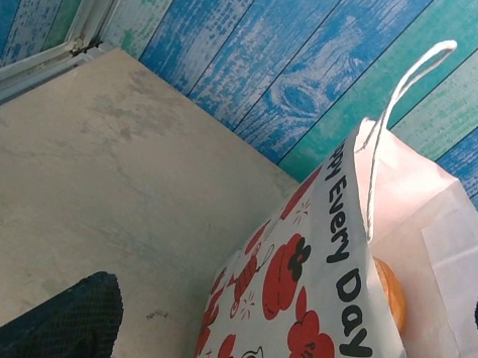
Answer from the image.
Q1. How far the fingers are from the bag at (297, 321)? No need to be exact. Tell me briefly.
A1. The fingertips are 5 in from the bag.

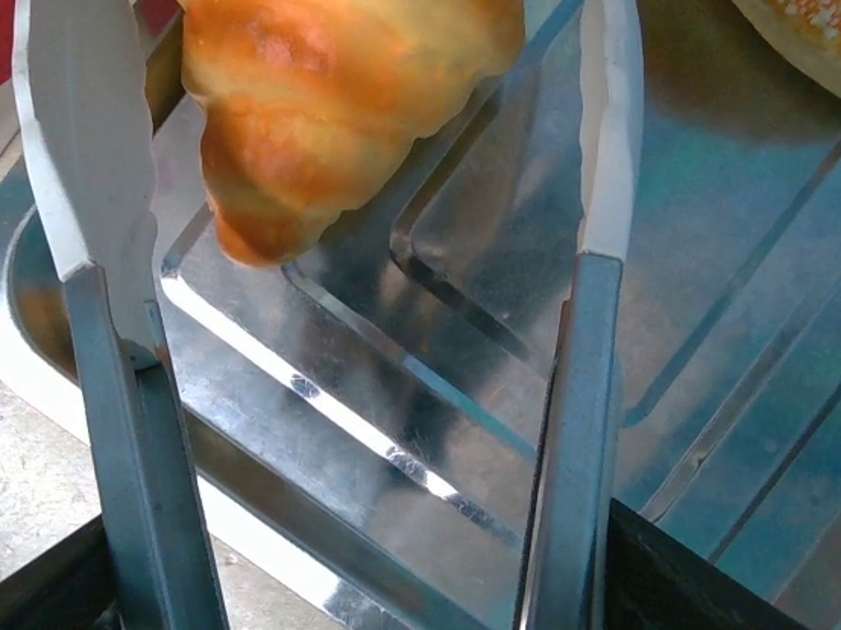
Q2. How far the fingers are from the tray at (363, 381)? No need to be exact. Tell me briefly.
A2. The fingertips are 3 in from the tray.

